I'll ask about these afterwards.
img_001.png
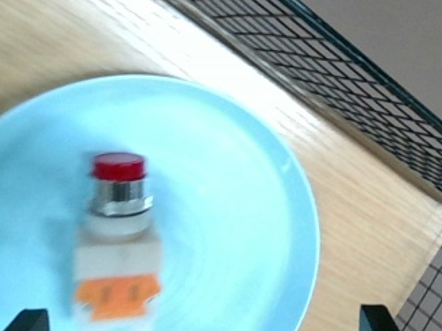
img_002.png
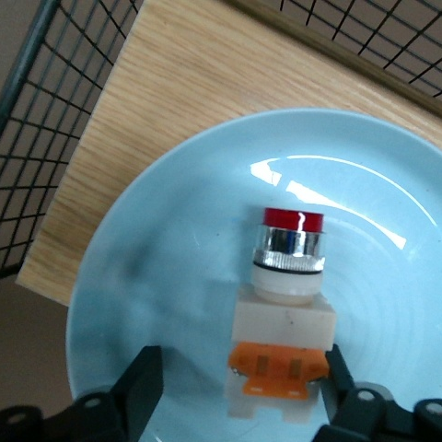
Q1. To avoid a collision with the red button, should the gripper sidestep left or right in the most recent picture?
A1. left

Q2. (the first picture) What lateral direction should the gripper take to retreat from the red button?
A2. right

